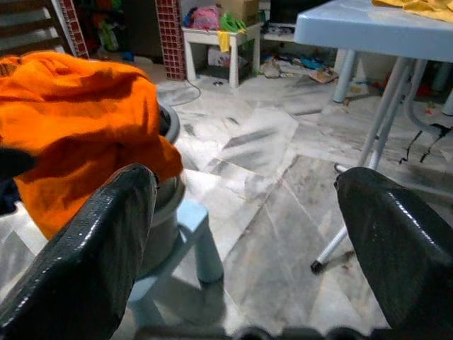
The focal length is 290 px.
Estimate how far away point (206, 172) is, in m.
1.349
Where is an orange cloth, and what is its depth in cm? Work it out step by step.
Location: (83, 115)
Edges: (22, 149), (155, 95)
Apparent size = sqrt((155 - 22)^2 + (149 - 95)^2) = 144 px
Physical size: about 17.1 cm
Distance = focal length * physical size / apparent size = 290 * 17.1 / 144 = 34.4 cm
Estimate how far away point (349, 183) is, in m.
0.092
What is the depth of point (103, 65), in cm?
38.6
